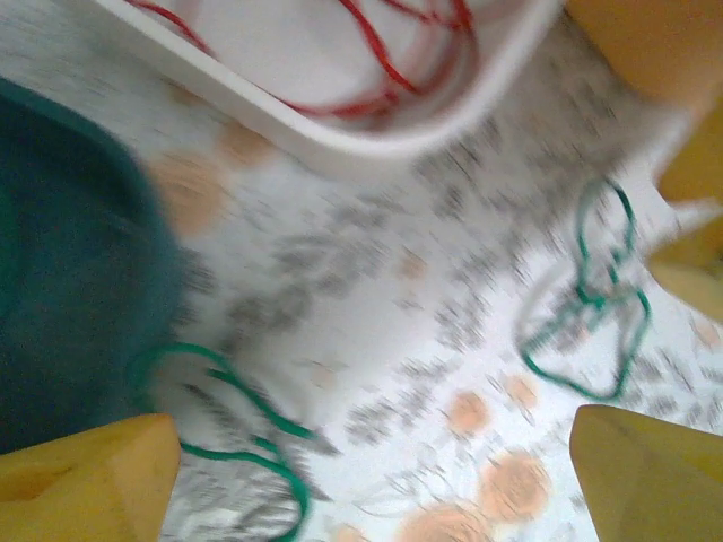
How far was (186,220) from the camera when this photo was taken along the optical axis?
0.20 m

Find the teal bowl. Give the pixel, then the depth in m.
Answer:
(68, 282), 0.184 m

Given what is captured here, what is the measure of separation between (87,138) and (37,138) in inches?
1.70

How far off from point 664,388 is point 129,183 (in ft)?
0.78

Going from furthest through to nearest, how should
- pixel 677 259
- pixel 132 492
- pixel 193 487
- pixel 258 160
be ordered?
pixel 258 160
pixel 193 487
pixel 677 259
pixel 132 492

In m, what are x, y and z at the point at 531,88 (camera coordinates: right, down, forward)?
(0.084, -0.093, 0.222)

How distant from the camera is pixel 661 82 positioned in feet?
0.69

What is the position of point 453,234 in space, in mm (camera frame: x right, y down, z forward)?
(41, -18, 207)

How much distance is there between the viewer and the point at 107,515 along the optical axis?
0.232ft

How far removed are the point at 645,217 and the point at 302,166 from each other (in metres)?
0.17

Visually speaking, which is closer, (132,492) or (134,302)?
(132,492)

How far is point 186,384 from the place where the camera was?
0.610 feet

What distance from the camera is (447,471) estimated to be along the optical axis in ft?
0.62

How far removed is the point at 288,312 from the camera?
19.5 centimetres

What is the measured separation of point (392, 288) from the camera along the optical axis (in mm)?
200

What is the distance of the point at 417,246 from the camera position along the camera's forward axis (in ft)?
0.67

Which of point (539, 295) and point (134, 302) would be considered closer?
point (134, 302)

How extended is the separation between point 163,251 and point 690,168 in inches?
7.01
